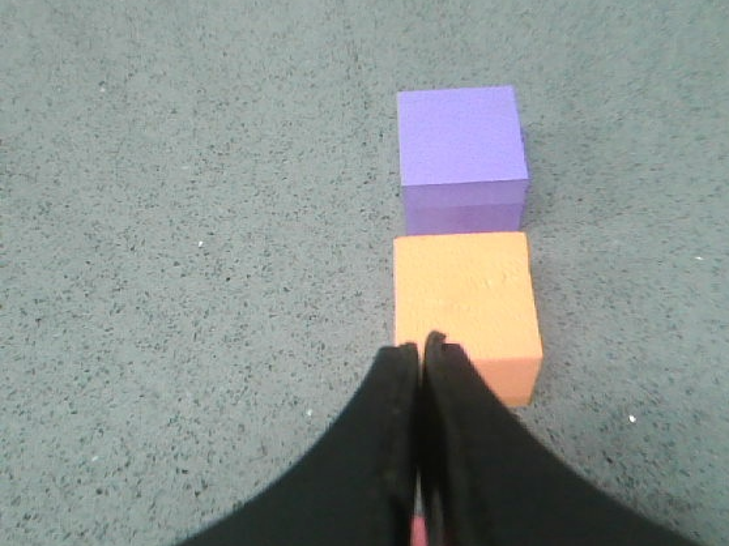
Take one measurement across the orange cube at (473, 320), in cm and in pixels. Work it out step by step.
True size ≈ 5.9 cm
Edges: (395, 323), (536, 318)
Size in the image = √((536 − 395)² + (323 − 318)²) = 141 px
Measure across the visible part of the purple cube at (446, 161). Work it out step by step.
True size ≈ 6.0 cm
Edges: (400, 164), (524, 157)
Size in the image = √((524 − 400)² + (164 − 157)²) = 124 px
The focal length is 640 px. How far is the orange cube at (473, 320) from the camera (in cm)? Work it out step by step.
Depth = focal length × true size / size in the image = 640 × 5.9 / 141 = 26.8 cm
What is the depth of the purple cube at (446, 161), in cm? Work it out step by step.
Depth = focal length × true size / size in the image = 640 × 6.0 / 124 = 31.0 cm
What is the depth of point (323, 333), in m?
0.331
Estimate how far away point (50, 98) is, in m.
0.428
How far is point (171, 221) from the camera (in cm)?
37.2
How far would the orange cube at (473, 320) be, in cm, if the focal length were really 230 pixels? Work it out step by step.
Depth = focal length × true size / size in the image = 230 × 5.9 / 141 = 9.6 cm
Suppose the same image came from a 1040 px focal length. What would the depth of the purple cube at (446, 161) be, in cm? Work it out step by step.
Depth = focal length × true size / size in the image = 1040 × 6.0 / 124 = 50.3 cm
